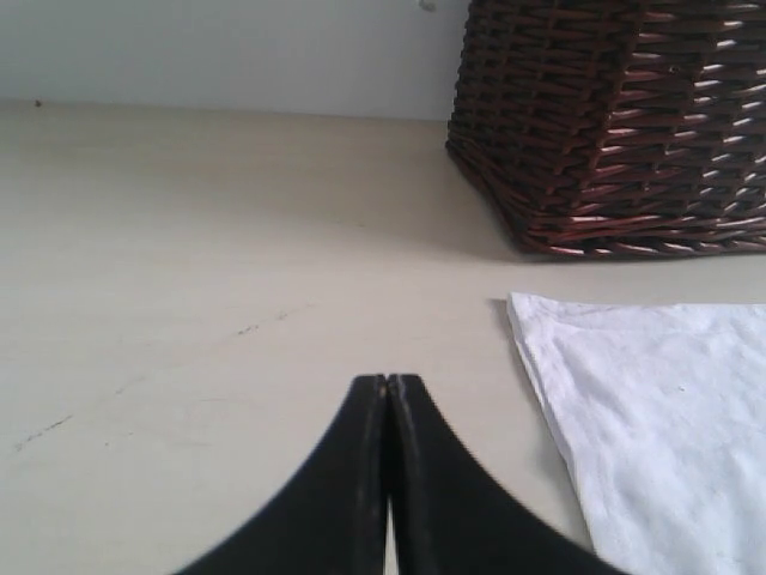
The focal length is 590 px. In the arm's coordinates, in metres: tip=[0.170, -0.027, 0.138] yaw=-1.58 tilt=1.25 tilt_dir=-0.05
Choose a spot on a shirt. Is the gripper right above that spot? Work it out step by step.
Shirt: pixel (658, 407)
Going straight down, the gripper lands: below the picture
Gap right in the picture ≈ 0.183 m
Gap up in the picture ≈ 0.144 m
Picture right, in the arm's axes = (cos(yaw), sin(yaw)) = (cos(-1.58), sin(-1.58)) = (-0.009, -1.000)
Picture up, in the arm's axes = (-sin(yaw), cos(yaw)) = (1.000, -0.009)
Move = gap right × picture right + gap up × picture up = 0.183 × (-0.009, -1.000) + 0.144 × (1.000, -0.009) = (0.142, -0.184) m
Goal = tip + move = (0.170, -0.027) + (0.142, -0.184) = (0.312, -0.211) m
Length of the move = √(0.142² + (-0.184)²) = 0.232 m
Lined up (within 0.02 m)? 0.232 ≥ 0.02, so no
